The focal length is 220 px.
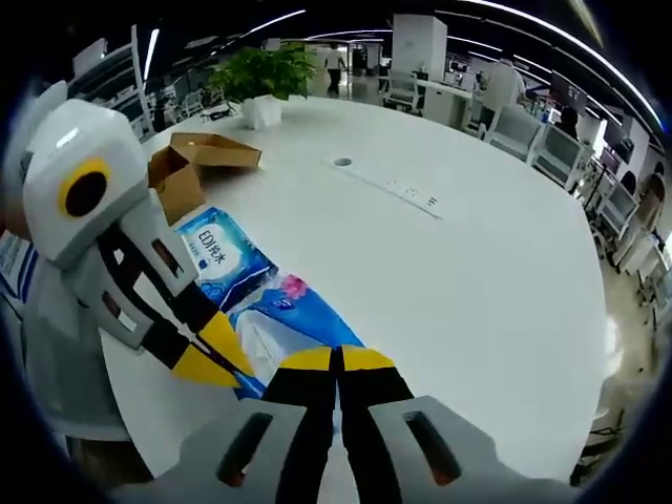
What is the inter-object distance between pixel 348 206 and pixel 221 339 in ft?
0.962

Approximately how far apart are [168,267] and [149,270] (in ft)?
0.042

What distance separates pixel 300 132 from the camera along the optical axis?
2.030 feet

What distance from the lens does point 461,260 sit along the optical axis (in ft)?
0.912

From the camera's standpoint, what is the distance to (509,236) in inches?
12.12

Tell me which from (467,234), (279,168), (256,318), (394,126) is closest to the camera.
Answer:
(256,318)

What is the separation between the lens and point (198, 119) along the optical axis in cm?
107.6

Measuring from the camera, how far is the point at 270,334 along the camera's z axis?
0.453ft

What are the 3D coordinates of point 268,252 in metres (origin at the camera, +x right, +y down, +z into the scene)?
(-0.096, 0.006, 0.297)

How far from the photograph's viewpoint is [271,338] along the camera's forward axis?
13.7 cm

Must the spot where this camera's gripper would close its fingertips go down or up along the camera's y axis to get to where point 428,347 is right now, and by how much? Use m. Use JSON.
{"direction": "down", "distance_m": 0.050}

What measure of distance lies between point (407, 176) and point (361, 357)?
1.346 feet

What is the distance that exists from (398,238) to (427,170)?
0.791ft

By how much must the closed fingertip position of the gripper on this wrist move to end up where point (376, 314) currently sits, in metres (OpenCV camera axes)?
(0.032, 0.018, 0.106)

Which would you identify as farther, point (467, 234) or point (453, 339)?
point (467, 234)

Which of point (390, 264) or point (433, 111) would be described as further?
point (433, 111)

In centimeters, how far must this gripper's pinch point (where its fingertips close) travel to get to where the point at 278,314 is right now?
5.6

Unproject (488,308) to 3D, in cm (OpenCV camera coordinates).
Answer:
(19.3, 7.7, 22.6)

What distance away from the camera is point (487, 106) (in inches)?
62.01

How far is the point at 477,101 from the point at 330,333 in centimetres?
285.7

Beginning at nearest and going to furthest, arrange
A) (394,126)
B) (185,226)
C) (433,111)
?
(185,226) < (394,126) < (433,111)

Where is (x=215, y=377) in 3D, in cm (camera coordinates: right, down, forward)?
(-6.8, 7.2, 9.4)

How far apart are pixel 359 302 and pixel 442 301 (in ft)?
0.332

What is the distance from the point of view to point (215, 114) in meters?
0.917

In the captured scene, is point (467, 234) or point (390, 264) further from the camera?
point (467, 234)

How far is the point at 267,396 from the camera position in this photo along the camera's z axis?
0.198 feet

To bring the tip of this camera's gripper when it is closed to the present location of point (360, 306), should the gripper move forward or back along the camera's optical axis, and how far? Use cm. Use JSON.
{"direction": "forward", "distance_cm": 11.4}
